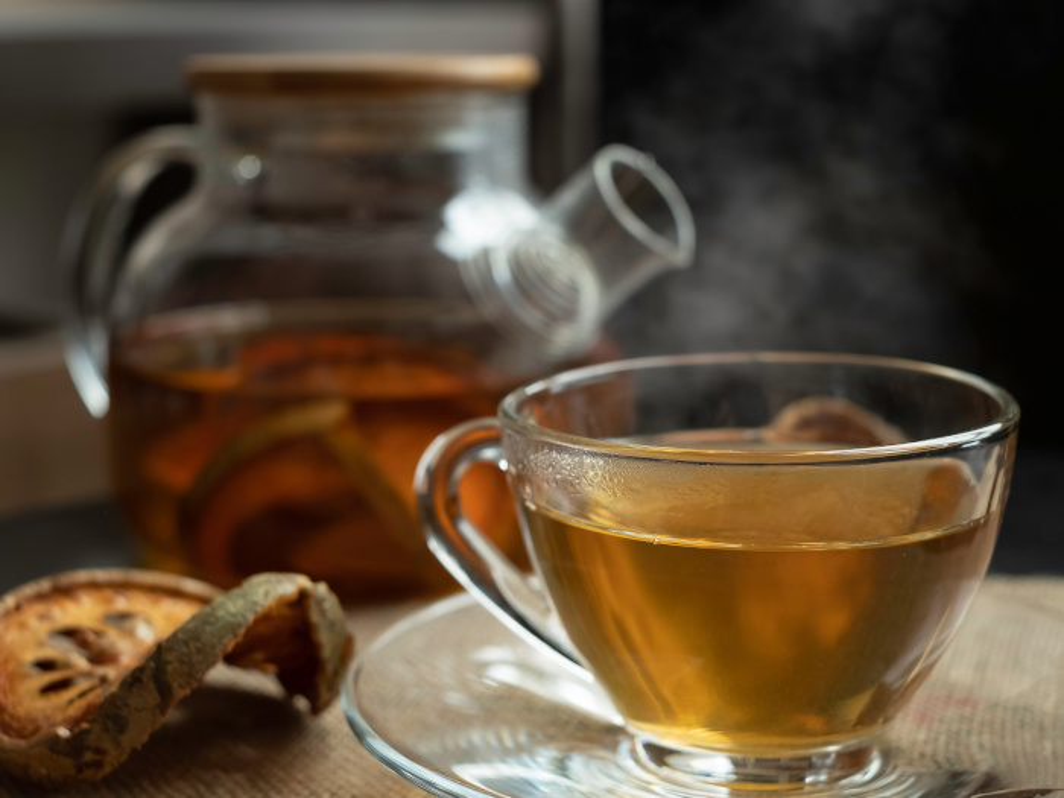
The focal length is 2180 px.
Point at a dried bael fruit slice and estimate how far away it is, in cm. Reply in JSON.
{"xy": [832, 424], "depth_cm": 49.9}
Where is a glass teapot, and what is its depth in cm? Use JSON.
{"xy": [338, 306], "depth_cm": 61.9}
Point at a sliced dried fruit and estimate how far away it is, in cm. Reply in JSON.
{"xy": [307, 506], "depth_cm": 58.0}
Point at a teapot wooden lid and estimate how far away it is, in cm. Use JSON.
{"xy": [357, 72], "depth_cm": 57.4}
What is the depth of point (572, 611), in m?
0.46
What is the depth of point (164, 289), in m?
0.61
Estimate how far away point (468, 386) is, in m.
0.59
